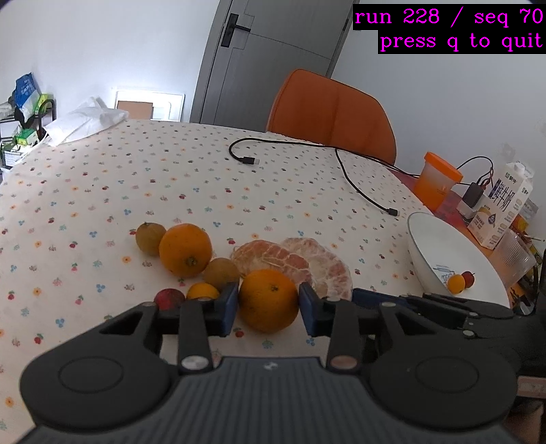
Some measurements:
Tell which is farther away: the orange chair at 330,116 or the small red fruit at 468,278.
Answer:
the orange chair
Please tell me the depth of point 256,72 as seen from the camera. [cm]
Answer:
143 cm
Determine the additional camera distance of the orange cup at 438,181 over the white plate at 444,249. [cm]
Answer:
13 cm
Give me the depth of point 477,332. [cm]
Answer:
11 cm
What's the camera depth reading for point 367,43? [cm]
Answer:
119 cm
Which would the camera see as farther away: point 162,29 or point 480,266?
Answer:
point 162,29
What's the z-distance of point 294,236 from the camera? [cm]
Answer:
26 cm
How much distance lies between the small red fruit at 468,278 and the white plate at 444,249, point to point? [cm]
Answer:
7 cm
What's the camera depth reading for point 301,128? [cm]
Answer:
69 cm
